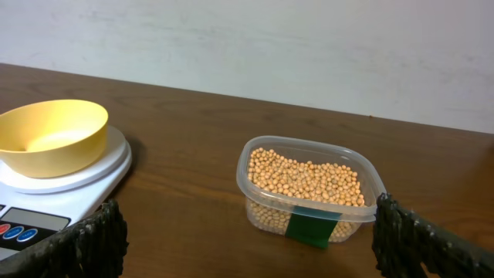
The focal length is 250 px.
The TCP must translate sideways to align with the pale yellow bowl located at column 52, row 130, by 255 mm left.
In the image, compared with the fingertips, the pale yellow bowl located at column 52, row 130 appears higher.
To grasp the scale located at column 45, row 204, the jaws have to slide left.
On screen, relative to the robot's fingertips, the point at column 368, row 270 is lower.
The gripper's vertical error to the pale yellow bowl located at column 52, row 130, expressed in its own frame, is 56 mm down.
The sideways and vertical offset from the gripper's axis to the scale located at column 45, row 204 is 210 mm left and 100 mm down.
